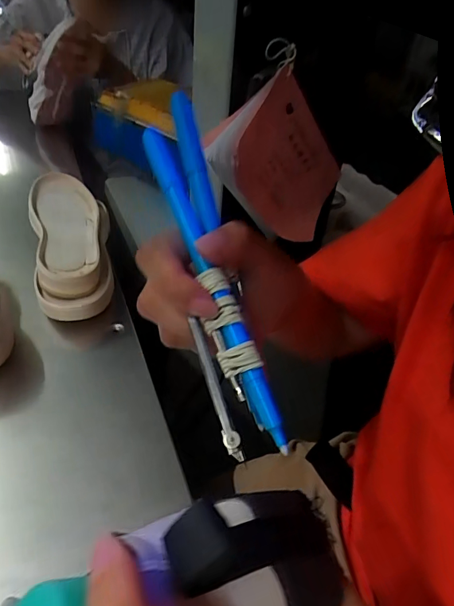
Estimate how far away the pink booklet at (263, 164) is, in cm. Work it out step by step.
Opposite edges: (216, 126), (312, 241)
True size ≈ 17.8 cm
Size in the image = √((312 - 216)² + (241 - 126)²) = 150 px
Focal length ≈ 440 px
Distance from the camera = focal length × true size / size in the image = 440 × 17.8 / 150 = 52.2 cm
